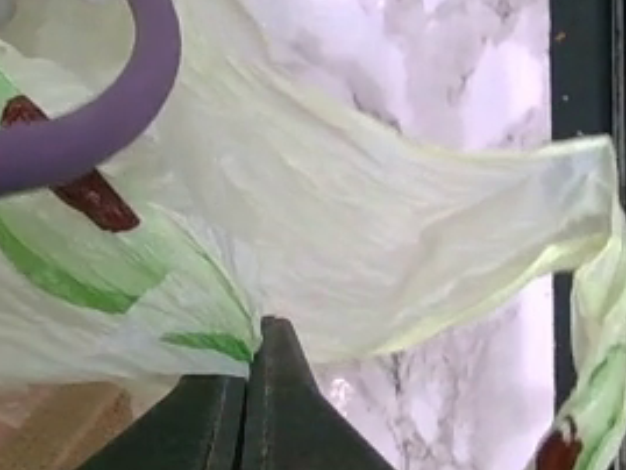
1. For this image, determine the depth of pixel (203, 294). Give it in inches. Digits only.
5.4
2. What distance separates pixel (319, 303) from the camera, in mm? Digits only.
222
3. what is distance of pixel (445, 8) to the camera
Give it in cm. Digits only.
34.4
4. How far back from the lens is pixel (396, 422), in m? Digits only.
0.357
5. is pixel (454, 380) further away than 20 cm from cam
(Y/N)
Y.
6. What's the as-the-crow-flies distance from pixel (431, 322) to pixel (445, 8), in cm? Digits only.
15.9
